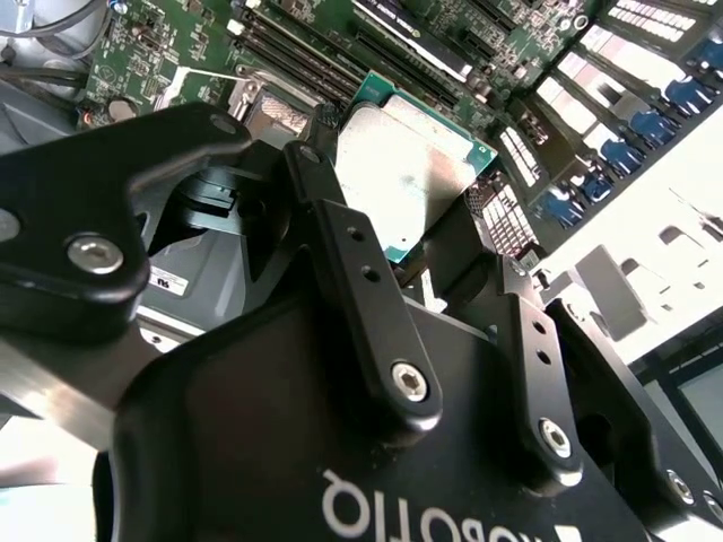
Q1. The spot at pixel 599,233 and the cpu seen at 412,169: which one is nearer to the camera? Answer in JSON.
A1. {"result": "cpu seen at 412,169"}

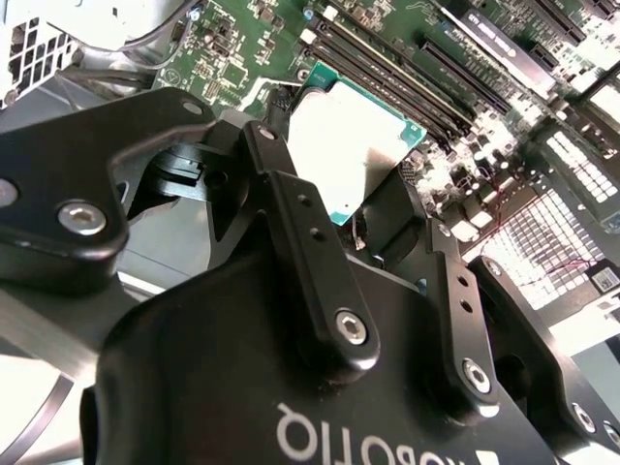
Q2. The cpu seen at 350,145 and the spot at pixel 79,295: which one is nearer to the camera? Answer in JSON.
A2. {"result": "spot at pixel 79,295"}

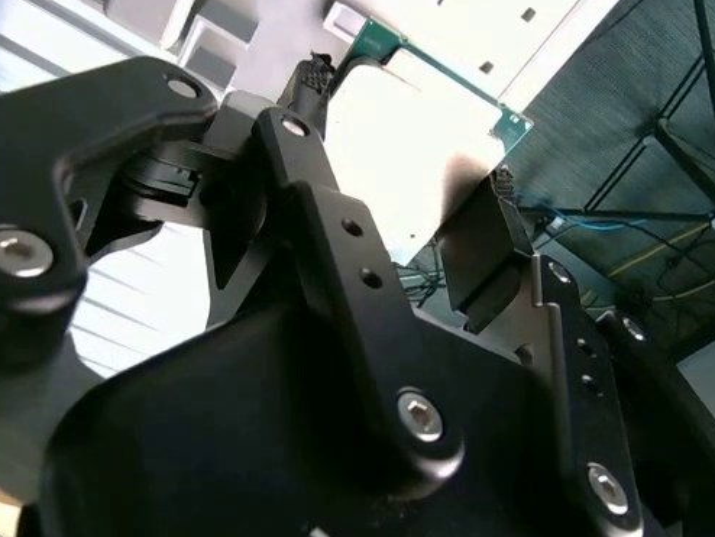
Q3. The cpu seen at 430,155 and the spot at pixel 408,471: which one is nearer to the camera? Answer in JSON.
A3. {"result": "spot at pixel 408,471"}

